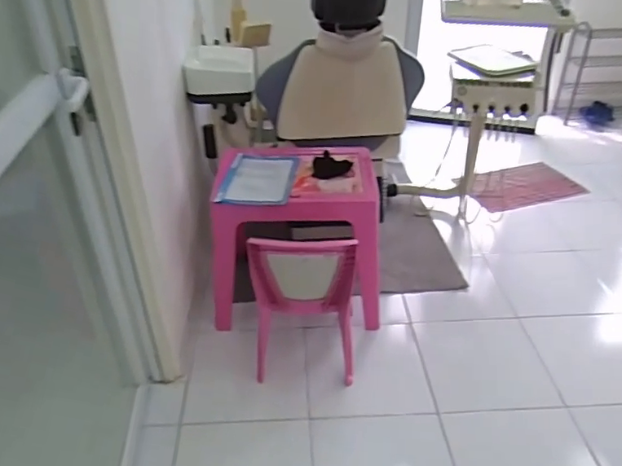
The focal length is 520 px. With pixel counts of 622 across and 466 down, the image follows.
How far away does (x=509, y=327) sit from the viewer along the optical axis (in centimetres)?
219.2

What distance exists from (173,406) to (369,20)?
133.5 cm

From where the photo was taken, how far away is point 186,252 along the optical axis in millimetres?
1913

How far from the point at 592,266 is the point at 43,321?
2256 mm

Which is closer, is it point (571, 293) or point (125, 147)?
point (125, 147)

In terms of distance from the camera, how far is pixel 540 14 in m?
1.722

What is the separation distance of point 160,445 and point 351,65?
1297 mm

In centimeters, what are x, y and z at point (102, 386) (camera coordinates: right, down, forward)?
(-66.3, 48.8, 164.5)

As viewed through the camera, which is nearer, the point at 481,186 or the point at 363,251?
the point at 363,251

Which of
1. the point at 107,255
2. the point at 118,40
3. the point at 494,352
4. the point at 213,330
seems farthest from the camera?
the point at 494,352

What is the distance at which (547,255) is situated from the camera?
2.528 metres

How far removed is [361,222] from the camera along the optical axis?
171.1 cm

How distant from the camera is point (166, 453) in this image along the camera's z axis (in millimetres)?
1538

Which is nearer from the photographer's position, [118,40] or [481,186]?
[118,40]

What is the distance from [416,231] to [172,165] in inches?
46.99

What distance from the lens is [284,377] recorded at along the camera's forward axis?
1798 millimetres

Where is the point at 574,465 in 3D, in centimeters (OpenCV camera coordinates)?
(81.1, 71.8, 163.9)

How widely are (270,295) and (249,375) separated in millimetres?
389

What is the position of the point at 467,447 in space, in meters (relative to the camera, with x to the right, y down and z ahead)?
(0.555, 0.763, 1.876)

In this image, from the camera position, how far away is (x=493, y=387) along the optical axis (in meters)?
2.329

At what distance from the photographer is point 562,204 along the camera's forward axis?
2.548 m

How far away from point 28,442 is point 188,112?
1.236m

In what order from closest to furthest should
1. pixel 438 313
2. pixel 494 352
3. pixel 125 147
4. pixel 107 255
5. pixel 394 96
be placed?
1. pixel 125 147
2. pixel 107 255
3. pixel 394 96
4. pixel 494 352
5. pixel 438 313
